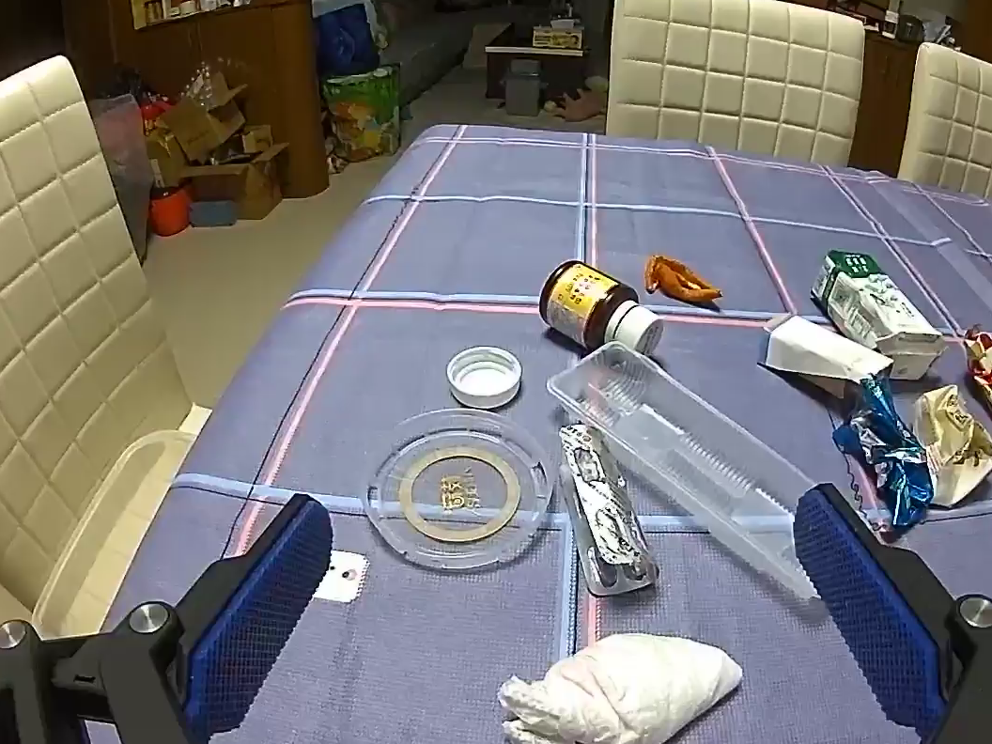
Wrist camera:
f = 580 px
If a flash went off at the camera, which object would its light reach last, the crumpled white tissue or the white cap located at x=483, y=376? The white cap.
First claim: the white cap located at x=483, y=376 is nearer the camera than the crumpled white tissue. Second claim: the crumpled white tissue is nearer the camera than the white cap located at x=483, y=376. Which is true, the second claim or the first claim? The second claim.
